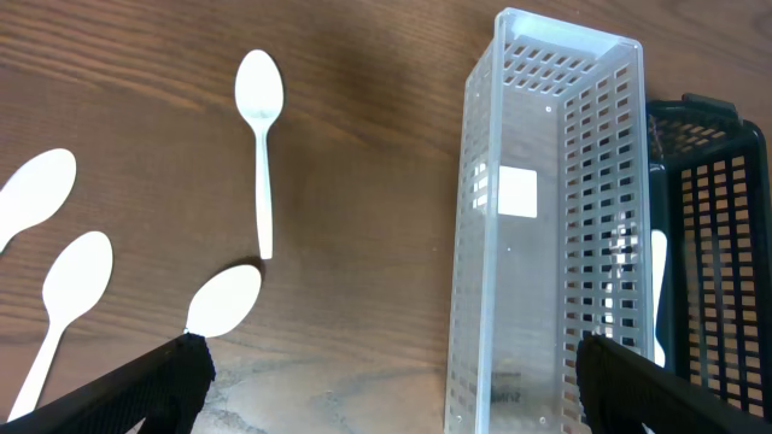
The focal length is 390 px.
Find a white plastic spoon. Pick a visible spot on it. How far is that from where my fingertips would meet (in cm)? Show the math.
Where the fingertips would meet: at (385, 356), depth ≈ 9.5 cm
White plastic spoon: at (36, 191), depth ≈ 28.0 cm
Forward = object depth - fingertip depth = 28.0 - 9.5 = 18.5 cm
Right of the fingertips ≈ -25.4 cm
Down from the fingertips ≈ -5.3 cm
Total distance = √(forward² + right² + down²) = √(18.5² + (-25.4)² + (-5.3)²) = 31.9 cm
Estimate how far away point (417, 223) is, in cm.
34.3
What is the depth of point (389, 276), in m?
0.329
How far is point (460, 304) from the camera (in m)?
0.311
